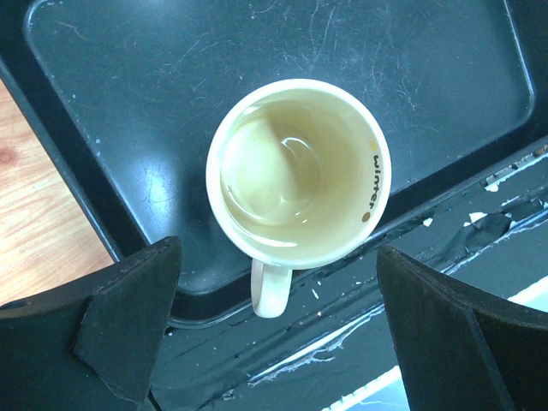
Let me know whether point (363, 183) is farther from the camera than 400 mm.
no
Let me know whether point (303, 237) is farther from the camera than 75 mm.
yes
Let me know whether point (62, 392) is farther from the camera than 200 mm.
no
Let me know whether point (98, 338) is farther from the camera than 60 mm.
yes
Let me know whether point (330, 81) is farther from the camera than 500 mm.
no
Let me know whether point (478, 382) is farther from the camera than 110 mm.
no
